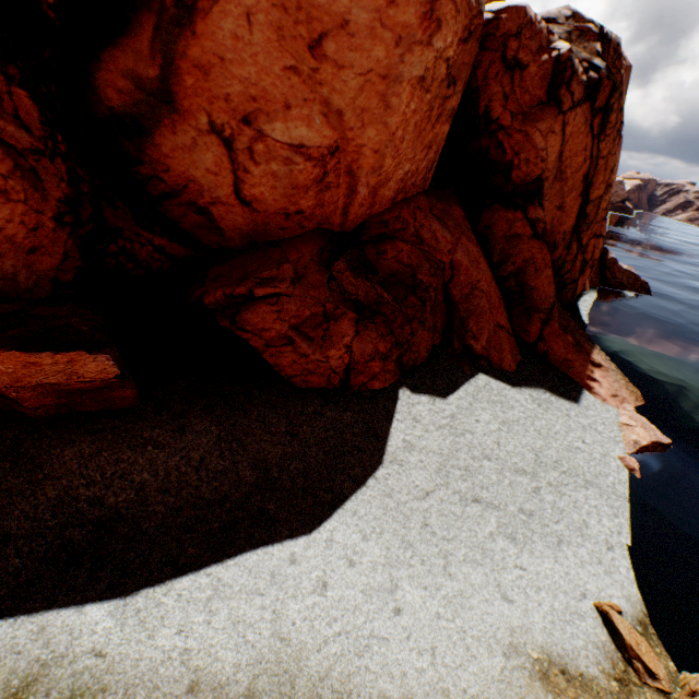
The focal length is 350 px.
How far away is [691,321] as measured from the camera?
28.3 metres

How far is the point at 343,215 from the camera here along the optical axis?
13102mm

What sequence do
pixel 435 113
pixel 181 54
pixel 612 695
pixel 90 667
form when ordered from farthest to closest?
pixel 435 113 > pixel 181 54 > pixel 612 695 > pixel 90 667

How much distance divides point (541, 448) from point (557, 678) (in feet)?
20.5

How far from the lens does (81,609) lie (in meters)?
5.91

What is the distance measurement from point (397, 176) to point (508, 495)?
11.3 meters

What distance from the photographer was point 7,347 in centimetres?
602

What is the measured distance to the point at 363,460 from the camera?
9.14 m

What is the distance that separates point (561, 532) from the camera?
31.1 ft

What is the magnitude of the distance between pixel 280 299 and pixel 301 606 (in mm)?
7473

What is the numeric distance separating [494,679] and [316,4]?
661 inches

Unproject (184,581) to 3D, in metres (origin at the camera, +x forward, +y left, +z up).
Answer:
(6.52, 3.09, -4.33)

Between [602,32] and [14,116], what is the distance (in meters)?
26.8

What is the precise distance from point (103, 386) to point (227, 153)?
27.7ft

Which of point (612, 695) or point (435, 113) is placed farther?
point (435, 113)

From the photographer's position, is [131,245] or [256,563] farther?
[131,245]

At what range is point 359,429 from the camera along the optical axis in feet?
31.8

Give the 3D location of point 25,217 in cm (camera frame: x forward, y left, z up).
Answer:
(899, 833, 339)

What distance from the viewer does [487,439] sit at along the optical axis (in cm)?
1079

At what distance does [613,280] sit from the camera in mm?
32250

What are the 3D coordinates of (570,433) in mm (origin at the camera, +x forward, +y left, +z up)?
(12914, -8172, -3087)

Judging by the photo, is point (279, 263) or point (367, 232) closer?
point (279, 263)

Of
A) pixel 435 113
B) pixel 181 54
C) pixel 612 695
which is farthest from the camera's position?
pixel 435 113
